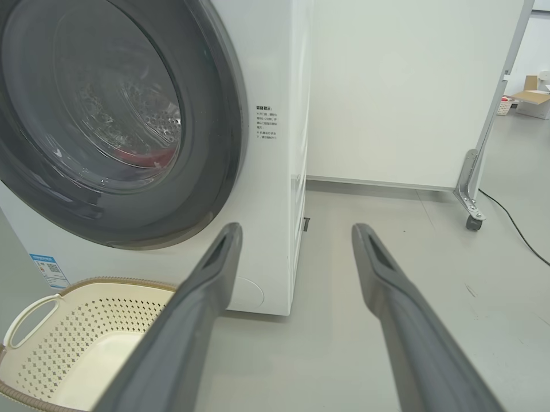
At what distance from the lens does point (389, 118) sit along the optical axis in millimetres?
889

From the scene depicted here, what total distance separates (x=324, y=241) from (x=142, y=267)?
495mm

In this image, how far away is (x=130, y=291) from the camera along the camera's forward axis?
1.736ft

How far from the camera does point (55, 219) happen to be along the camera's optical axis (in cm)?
47.3

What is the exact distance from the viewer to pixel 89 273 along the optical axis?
0.593 m

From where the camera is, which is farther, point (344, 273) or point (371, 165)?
point (371, 165)

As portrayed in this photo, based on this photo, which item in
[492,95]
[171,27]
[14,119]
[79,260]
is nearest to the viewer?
[171,27]

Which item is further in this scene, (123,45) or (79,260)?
(79,260)

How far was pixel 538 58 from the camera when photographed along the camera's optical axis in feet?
6.827

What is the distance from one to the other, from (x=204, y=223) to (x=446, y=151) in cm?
86.4

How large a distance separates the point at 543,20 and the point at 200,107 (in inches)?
115.33

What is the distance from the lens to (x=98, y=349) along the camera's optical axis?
548 millimetres

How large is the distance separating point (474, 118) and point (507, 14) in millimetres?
280

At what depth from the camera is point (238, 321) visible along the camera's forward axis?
0.602 metres

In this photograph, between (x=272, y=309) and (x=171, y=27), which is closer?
(x=171, y=27)

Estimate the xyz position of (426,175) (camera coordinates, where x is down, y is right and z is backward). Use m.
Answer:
(-0.107, 0.538, -0.981)

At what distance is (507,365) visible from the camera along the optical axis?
0.519 m

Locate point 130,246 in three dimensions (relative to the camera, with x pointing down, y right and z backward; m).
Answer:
(0.067, -0.238, -0.474)

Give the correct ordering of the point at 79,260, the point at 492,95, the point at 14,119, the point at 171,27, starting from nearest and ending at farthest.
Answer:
the point at 171,27 → the point at 14,119 → the point at 79,260 → the point at 492,95

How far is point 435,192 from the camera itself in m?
1.116

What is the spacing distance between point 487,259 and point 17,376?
3.483 ft

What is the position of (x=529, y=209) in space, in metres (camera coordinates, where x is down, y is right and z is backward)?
(0.014, 0.942, -0.990)

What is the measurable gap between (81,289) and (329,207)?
0.741m
